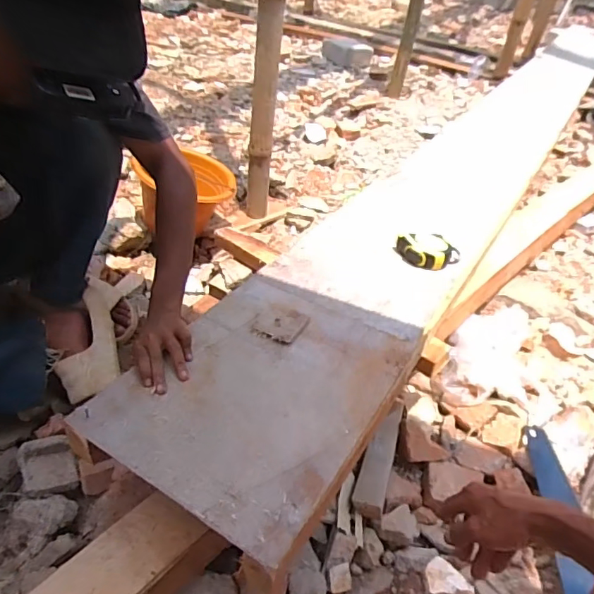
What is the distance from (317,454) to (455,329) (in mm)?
599

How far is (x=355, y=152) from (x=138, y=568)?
152.0 centimetres

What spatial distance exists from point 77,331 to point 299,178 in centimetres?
92.6

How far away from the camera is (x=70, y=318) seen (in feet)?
3.07

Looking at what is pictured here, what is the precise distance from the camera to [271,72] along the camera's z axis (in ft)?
3.84

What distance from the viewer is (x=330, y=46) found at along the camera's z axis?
2547 mm

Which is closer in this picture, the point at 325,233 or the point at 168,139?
the point at 168,139

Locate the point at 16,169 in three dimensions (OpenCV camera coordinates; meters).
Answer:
(-0.469, -0.213, 0.824)

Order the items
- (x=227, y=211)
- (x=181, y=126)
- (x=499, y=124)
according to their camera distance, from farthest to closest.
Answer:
(x=499, y=124), (x=181, y=126), (x=227, y=211)

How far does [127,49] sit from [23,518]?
2.323ft

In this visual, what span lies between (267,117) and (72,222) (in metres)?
0.59

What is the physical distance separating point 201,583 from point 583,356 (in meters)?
0.92

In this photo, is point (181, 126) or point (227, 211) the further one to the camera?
point (181, 126)

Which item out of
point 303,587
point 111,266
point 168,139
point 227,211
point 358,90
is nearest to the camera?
point 303,587

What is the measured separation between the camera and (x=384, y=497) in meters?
0.81

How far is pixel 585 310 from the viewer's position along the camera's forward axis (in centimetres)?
117.9

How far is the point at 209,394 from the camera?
0.68 meters

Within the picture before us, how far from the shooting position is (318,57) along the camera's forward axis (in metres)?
2.64

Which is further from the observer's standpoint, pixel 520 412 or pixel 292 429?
pixel 520 412

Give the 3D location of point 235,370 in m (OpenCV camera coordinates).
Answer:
(-0.090, 0.108, 0.720)

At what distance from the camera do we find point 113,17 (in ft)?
1.82

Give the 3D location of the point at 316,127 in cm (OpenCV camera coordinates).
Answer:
(7.6, -66.4, 192.3)

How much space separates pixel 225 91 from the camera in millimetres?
2070
